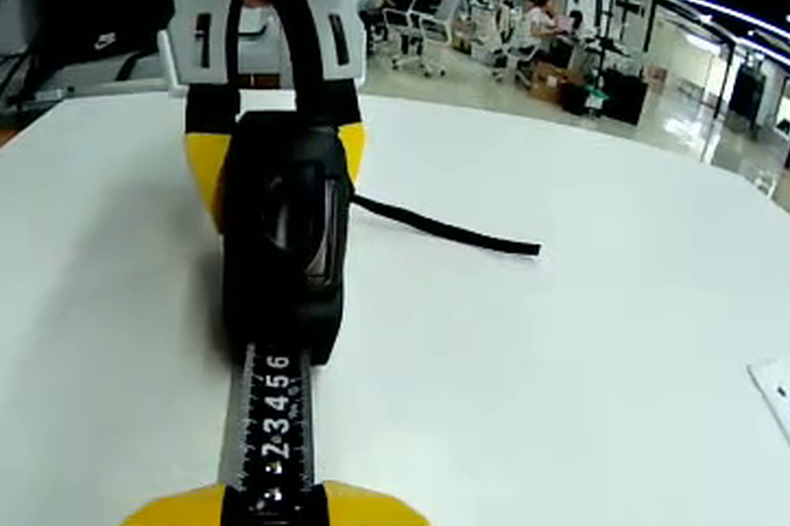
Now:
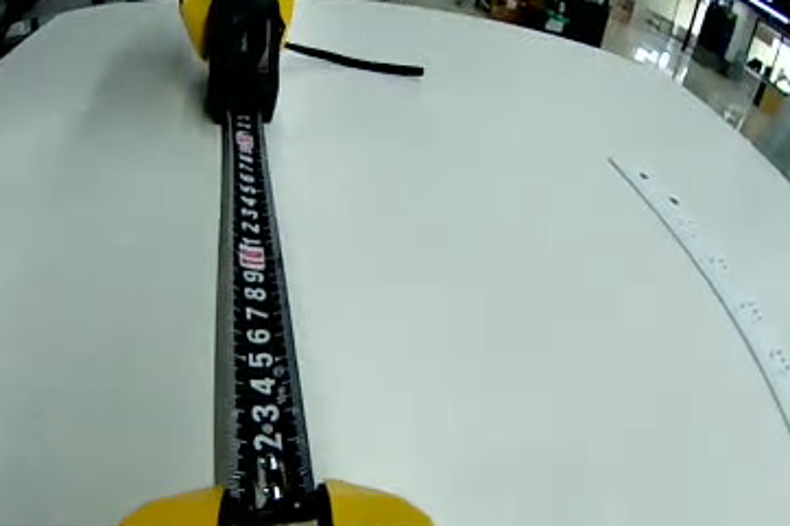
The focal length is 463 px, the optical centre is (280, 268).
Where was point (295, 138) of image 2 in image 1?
[365, 411]
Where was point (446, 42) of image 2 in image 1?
[539, 170]
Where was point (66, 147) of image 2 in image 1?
[5, 384]
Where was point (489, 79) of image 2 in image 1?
[603, 236]
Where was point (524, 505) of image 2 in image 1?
out of view
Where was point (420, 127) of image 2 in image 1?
[544, 362]
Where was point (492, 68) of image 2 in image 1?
[600, 213]
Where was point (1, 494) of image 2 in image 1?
out of view
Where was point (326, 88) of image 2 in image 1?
[406, 278]
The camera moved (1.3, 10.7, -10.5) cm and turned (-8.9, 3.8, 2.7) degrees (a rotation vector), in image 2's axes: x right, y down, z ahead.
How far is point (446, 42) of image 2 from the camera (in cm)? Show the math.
In image 1: (539, 170)
Lens distortion: too large to triangulate
Depth ≈ 47.5 cm
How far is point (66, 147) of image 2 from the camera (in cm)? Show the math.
In image 1: (5, 384)
Lens distortion: too large to triangulate
Depth ≈ 26.9 cm
